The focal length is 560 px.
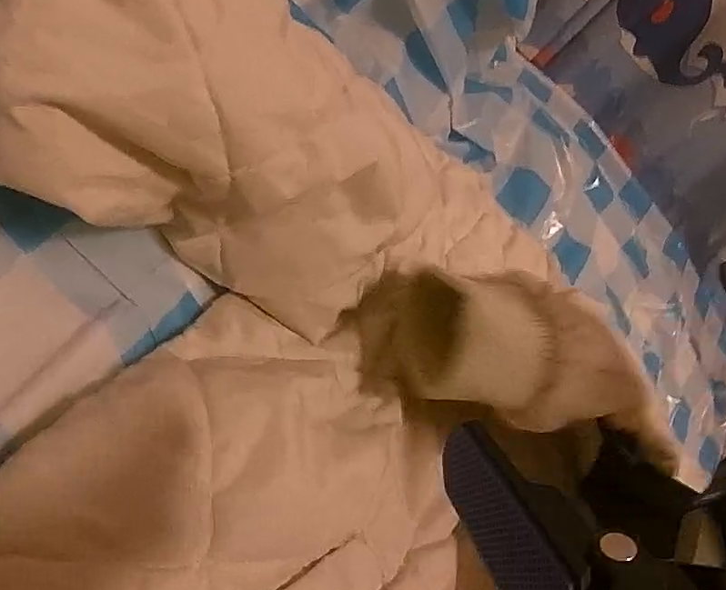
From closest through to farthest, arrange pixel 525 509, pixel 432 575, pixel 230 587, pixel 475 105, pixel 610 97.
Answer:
1. pixel 525 509
2. pixel 230 587
3. pixel 432 575
4. pixel 475 105
5. pixel 610 97

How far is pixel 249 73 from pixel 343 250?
0.346 ft

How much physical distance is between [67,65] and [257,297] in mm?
143

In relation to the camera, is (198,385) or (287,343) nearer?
(198,385)

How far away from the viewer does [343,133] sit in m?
0.224

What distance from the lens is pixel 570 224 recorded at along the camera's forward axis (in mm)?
610

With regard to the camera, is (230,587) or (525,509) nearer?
(525,509)

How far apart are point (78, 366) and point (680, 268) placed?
83.0 centimetres

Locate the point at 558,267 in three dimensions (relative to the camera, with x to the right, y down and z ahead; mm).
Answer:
(194, -24, 530)

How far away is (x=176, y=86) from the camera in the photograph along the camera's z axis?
15.4 centimetres

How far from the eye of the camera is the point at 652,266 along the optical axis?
0.703 meters

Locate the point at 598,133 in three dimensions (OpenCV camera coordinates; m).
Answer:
(0.337, -0.211, 0.708)

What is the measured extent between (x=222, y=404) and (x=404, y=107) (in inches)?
12.58

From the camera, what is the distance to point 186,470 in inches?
6.85

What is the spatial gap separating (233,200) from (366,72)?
0.843 ft

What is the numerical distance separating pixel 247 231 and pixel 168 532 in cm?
12.8

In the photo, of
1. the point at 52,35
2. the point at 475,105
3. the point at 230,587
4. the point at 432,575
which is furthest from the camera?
the point at 475,105

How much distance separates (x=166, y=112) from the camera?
15.5 cm

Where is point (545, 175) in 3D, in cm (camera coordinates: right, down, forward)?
(20.3, -12.4, 58.0)

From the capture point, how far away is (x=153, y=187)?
7.12 inches

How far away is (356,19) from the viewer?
16.74 inches

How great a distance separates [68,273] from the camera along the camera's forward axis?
193mm

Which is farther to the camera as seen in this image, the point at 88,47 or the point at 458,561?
the point at 458,561
